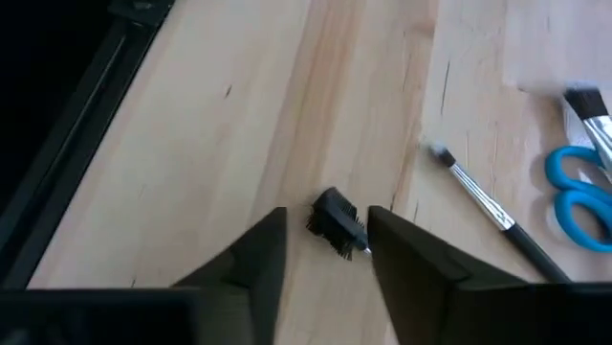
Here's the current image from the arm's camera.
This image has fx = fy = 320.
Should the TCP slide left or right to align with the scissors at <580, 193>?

Right

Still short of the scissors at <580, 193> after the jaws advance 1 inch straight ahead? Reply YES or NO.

YES

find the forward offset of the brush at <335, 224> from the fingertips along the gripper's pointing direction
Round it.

2 centimeters

